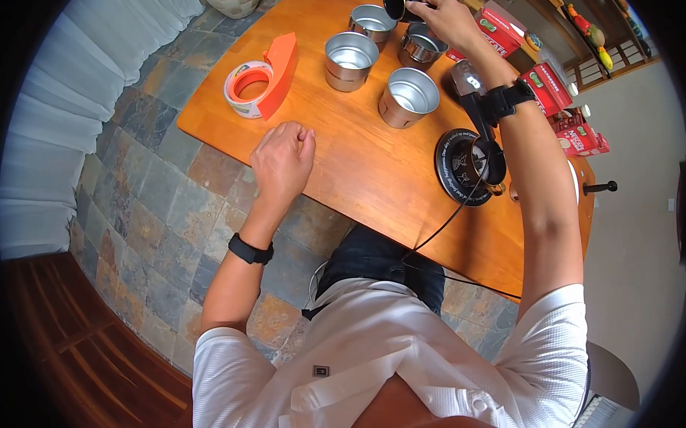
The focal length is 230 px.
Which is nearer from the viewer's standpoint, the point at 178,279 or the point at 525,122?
the point at 525,122

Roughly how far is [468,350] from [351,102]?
42.5 centimetres

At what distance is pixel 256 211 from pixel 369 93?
0.273 metres

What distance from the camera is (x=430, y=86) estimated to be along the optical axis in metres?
0.293

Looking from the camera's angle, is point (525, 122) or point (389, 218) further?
point (389, 218)

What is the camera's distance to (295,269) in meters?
1.075

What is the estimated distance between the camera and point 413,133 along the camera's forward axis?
0.365 metres

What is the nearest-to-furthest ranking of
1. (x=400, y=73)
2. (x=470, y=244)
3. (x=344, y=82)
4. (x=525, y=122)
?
(x=525, y=122)
(x=400, y=73)
(x=344, y=82)
(x=470, y=244)

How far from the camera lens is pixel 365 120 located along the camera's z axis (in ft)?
1.170

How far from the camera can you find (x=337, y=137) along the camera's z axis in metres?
0.353

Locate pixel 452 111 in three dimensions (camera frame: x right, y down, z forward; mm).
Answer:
(211, -199, 372)

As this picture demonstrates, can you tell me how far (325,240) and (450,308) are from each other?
85.9 cm

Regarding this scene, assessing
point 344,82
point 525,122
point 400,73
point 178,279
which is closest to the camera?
point 525,122

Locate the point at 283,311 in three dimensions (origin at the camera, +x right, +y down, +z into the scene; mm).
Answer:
(-314, 511, 1083)

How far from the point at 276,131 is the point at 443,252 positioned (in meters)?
0.334

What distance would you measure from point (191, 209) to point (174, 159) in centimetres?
33.1

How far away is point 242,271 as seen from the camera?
29.3cm

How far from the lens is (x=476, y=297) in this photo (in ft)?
4.029

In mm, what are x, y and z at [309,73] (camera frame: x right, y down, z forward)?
(-63, -256, 353)

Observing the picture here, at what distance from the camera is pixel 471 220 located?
14.54 inches

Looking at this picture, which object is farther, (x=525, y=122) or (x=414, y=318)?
(x=414, y=318)

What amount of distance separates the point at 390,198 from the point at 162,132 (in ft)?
4.872

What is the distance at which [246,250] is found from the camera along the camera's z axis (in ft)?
0.970
